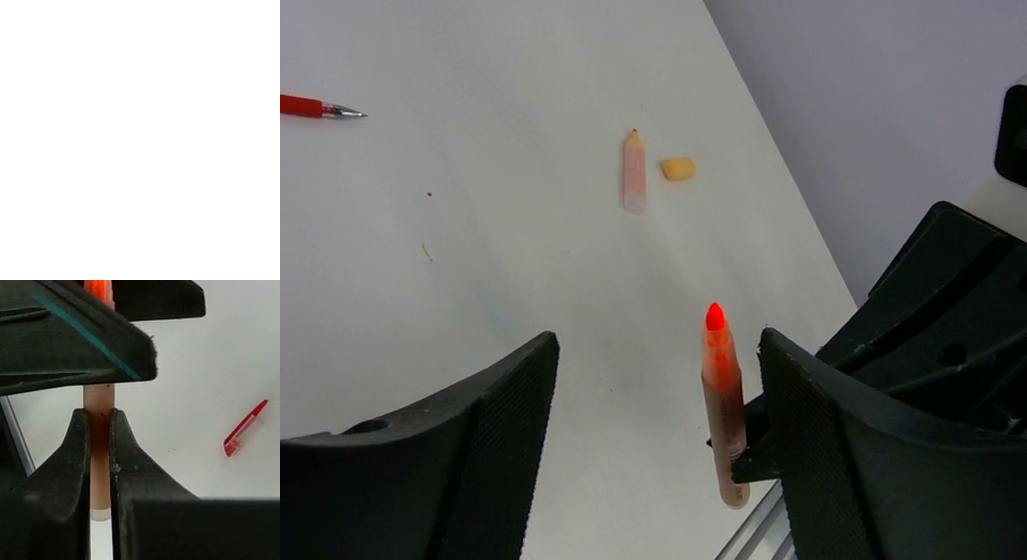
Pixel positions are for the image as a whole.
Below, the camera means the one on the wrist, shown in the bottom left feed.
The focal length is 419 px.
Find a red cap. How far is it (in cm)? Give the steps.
Location: (246, 427)
Opposite edges: (225, 453), (267, 399)
Size in the image = √((267 − 225)² + (453 − 399)²) = 68 px
True size ≈ 5.2 cm
Depth = focal length × true size ÷ size in the image = 419 × 5.2 ÷ 68 = 32.0 cm
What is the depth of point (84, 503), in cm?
7.3
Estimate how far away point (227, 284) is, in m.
0.39
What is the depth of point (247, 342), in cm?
35.2
